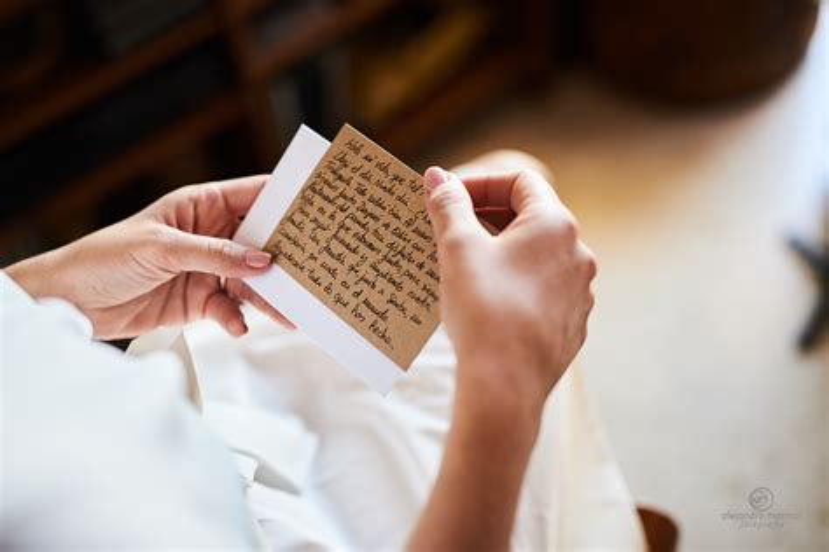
gripper aperture needed for the kraft paper card at (350,250)?
Answer:
93 mm
